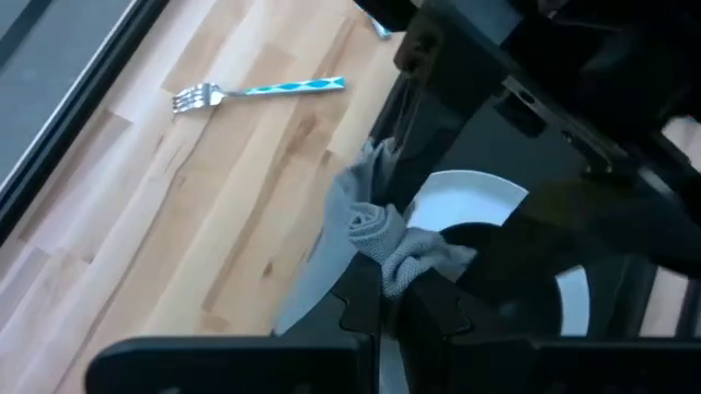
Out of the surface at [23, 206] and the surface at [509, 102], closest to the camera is the surface at [509, 102].
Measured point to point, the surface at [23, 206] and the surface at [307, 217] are 13 inches apart.
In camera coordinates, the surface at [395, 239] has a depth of 4 inches.
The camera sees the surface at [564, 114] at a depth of 4 inches.
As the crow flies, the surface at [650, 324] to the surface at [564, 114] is 17 inches.
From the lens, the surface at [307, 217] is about 16 inches away.
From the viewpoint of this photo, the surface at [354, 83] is 18 inches away.
